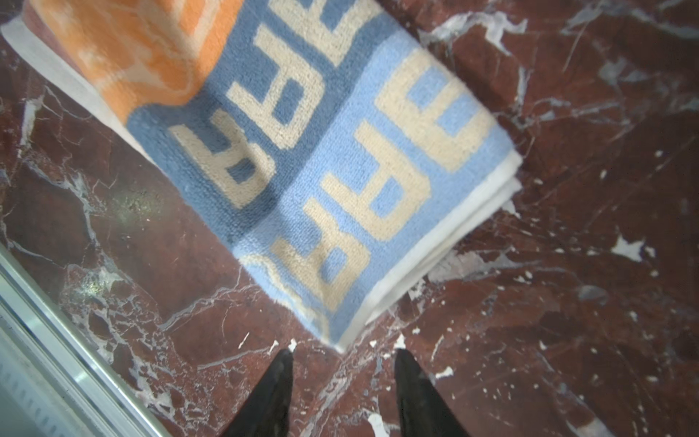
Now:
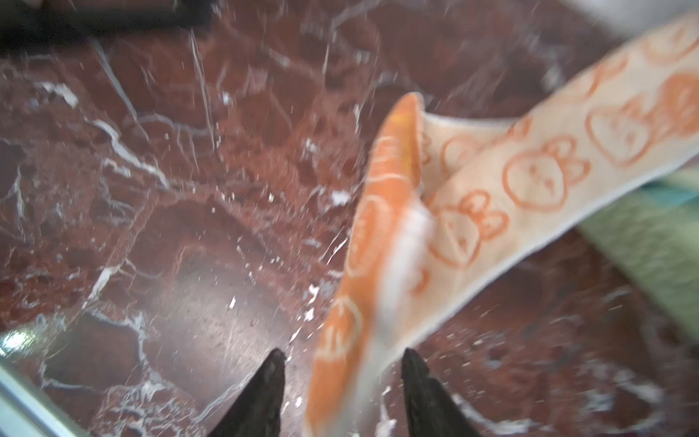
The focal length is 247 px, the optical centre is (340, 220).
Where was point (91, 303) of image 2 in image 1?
[26, 153]
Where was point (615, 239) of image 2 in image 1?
out of view
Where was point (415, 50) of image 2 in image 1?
out of view
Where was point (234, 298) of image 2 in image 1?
hidden
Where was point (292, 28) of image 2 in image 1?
out of view
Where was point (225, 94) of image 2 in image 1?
out of view
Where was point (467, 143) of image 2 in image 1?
out of view
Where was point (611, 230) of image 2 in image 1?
out of view
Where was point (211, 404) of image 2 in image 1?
[176, 314]
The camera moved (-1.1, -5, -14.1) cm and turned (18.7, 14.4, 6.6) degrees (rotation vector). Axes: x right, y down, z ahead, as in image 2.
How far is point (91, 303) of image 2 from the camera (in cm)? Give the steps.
Same point in image 1: (26, 153)
Lens distortion: small
Without the rotation = (26, 153) rotated by (-18.7, -14.4, -6.6) degrees = (-213, 282)
Disparity in x = -213 - 91 = -304 px
Pixels from centre = -213 - 340 = -553 px
Depth = (focal length * move right - pixels from centre * move ahead) / disparity = (247 * (-1.1) - (-553) * (-14.1)) / (-304) = (-271.7 - 7797.3) / (-304) = -8069 / (-304) = 26.5 cm
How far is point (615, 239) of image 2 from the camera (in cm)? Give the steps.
Same point in image 1: out of view, so can't triangulate
Depth ≈ 25.4 cm
